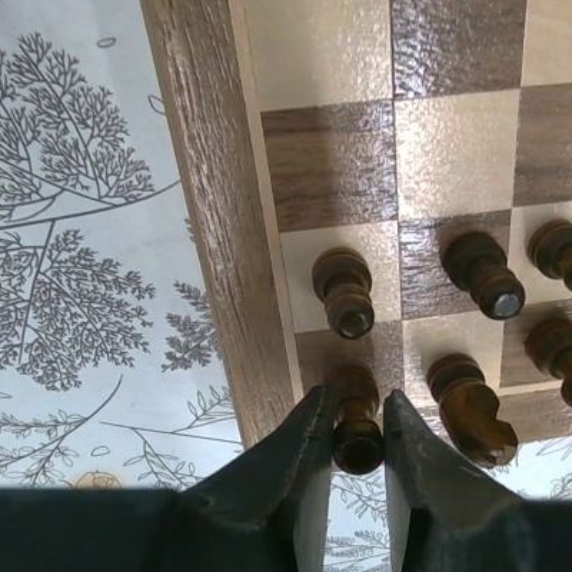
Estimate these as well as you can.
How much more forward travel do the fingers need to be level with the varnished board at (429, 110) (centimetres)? Close to 4.2 cm.
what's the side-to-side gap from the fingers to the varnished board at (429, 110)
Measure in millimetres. I'd say 17 mm right.
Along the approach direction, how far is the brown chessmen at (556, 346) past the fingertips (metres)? Estimated 0.018 m.
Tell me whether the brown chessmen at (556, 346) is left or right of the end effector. Right, that's it.
